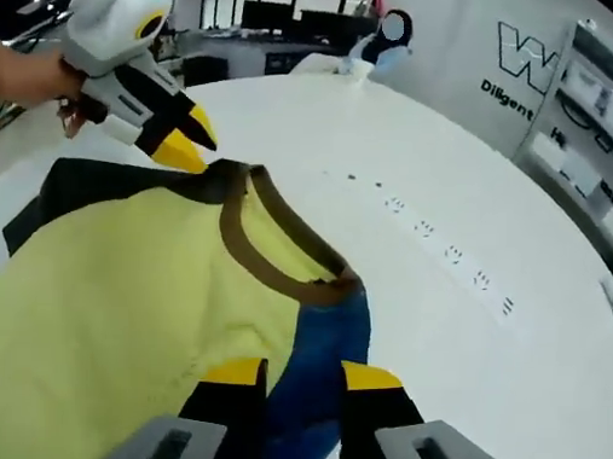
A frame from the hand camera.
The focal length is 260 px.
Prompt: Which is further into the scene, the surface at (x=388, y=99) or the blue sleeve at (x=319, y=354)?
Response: The surface at (x=388, y=99).

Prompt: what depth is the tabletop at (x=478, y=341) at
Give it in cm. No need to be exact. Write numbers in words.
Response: Seventeen centimetres.

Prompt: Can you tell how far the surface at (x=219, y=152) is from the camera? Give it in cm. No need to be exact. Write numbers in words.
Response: Twenty-nine centimetres.

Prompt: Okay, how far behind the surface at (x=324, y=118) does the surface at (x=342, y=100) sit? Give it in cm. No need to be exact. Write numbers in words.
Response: Ten centimetres.

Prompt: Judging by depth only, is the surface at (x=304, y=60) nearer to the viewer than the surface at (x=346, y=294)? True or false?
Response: False.

